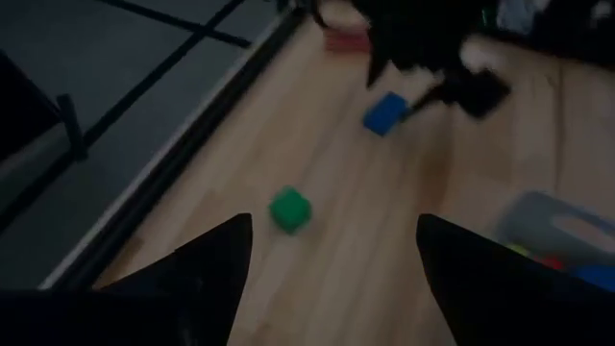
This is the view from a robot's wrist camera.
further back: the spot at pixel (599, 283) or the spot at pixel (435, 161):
The spot at pixel (435, 161).
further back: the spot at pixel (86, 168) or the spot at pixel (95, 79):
The spot at pixel (95, 79).
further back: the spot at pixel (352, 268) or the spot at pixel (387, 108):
The spot at pixel (387, 108).
